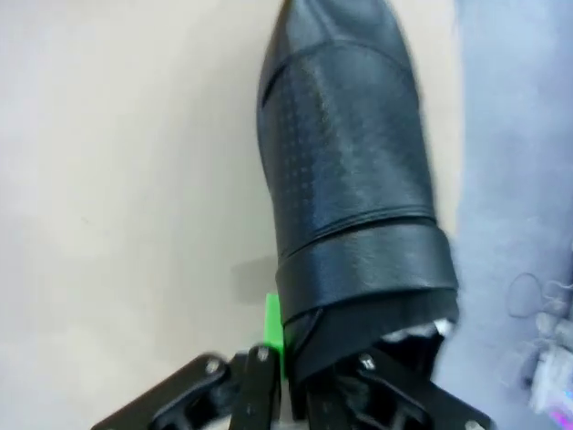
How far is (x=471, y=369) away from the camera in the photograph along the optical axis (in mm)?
1302

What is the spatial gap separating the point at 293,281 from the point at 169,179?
0.426ft

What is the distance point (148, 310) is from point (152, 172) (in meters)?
0.098

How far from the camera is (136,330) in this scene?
8.63 inches

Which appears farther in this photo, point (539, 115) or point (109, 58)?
point (539, 115)

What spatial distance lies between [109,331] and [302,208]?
0.655ft

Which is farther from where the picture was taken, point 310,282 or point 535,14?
point 535,14

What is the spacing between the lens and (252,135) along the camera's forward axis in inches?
7.87

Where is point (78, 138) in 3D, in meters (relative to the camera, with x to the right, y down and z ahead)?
(-0.141, -0.053, 0.189)

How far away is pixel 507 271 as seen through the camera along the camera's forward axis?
1.231 meters

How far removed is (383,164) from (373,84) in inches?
1.31

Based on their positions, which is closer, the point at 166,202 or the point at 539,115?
the point at 166,202

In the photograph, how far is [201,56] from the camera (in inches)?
7.35

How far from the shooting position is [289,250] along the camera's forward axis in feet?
0.365

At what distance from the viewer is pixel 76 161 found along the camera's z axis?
192 mm

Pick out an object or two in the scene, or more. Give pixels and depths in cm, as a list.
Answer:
- shoe (349, 179): 10.6 cm

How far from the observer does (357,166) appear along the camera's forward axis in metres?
0.106

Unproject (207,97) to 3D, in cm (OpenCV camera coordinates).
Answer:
(-4.9, -7.3, 19.3)
